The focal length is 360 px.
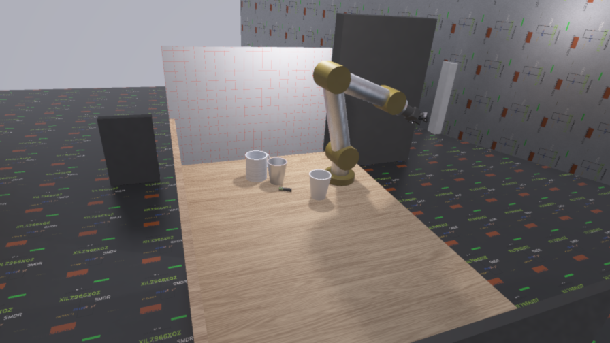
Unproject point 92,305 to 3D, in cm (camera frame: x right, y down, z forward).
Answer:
(-100.5, 63.2, 168.5)

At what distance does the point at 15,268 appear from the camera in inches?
73.37

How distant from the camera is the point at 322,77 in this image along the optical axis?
122.6cm

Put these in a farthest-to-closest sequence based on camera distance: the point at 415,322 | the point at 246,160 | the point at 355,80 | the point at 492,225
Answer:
1. the point at 492,225
2. the point at 246,160
3. the point at 355,80
4. the point at 415,322

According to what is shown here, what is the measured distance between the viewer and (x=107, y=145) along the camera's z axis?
2520mm

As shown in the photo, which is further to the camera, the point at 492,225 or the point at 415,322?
the point at 492,225

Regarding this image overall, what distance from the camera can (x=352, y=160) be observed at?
1406mm

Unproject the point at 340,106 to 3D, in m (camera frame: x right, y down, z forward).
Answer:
(0.126, -0.235, 1.287)

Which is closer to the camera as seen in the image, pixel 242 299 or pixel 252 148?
pixel 242 299

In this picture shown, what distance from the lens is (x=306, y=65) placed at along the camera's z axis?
1763 millimetres

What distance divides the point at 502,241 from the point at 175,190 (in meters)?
2.31

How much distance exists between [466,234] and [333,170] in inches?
55.94

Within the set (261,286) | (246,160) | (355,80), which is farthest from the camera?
(246,160)

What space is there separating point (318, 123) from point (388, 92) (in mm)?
574

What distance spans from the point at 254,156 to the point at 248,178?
0.10 m

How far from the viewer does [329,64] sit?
1.23m

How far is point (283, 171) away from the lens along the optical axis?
138.6cm

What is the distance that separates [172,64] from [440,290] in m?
1.36

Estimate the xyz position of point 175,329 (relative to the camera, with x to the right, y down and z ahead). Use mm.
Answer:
(-576, 707, 1594)

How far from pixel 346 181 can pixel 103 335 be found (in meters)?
1.24

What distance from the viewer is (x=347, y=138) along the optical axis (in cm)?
137.0

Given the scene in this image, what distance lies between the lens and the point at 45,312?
1635mm
